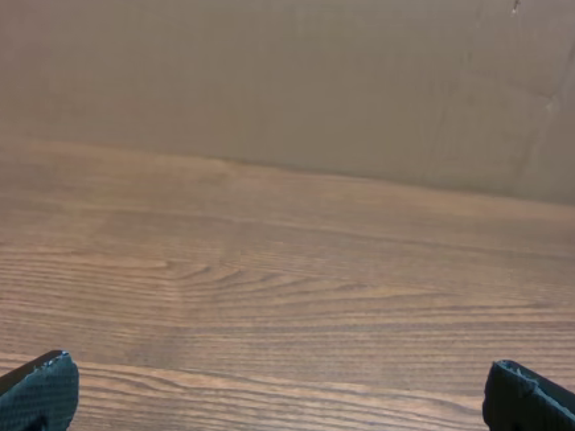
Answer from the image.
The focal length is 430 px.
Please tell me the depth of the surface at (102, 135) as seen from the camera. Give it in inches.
The camera is 23.5 in from the surface at (102, 135).
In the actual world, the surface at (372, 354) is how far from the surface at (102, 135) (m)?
Looks like 0.473 m.
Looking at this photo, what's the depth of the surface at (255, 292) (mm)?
It's about 372 mm away.
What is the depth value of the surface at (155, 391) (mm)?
Close to 273 mm.
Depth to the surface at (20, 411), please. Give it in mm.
Somewhere near 74 mm.
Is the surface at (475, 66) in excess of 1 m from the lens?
nope
